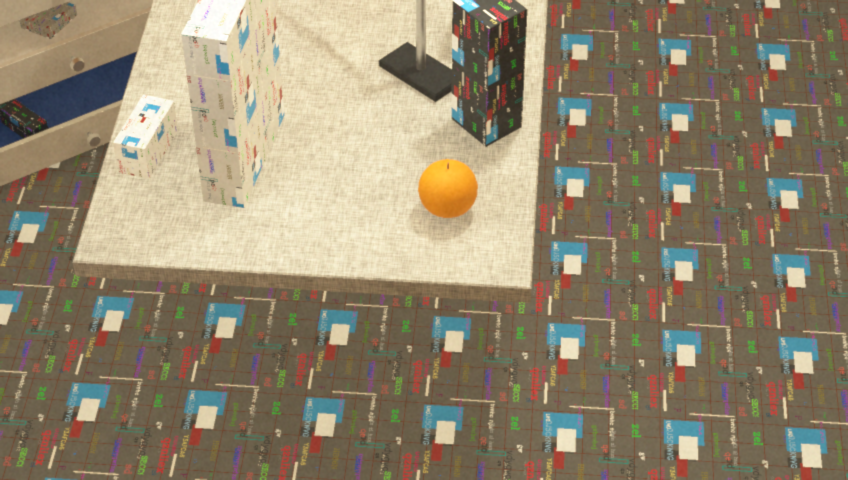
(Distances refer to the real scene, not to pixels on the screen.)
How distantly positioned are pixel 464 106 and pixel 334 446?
84.6cm

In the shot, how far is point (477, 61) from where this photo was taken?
2333mm

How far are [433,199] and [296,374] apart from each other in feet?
3.10

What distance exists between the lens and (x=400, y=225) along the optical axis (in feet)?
7.60

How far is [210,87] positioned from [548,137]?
147.8 centimetres

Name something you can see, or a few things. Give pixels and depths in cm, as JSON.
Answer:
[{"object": "box", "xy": [233, 93], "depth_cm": 220.3}]

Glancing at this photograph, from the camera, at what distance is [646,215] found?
3424mm

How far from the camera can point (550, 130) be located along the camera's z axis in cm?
359.6

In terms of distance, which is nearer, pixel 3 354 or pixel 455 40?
pixel 455 40

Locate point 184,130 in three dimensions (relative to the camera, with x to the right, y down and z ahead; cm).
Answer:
(-33.2, -15.2, 244.8)

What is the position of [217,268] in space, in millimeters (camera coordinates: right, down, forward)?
(-264, 37, 2264)

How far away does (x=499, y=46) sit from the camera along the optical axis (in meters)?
2.31

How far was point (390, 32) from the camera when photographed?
2.60 metres

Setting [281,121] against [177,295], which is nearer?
[281,121]

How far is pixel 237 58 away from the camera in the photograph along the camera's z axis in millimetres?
2195

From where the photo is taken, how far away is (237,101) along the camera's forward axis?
7.302ft

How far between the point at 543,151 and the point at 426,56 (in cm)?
104.9

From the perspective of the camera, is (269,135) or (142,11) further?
(142,11)
